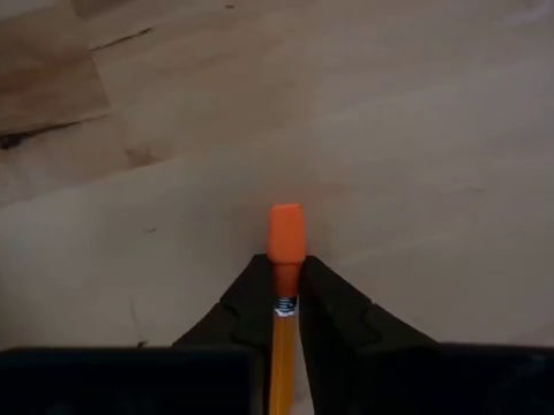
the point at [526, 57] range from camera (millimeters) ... 107
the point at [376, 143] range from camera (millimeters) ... 108
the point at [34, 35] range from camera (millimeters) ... 86
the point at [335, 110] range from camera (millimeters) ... 104
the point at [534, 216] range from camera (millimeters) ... 123
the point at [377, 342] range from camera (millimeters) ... 60
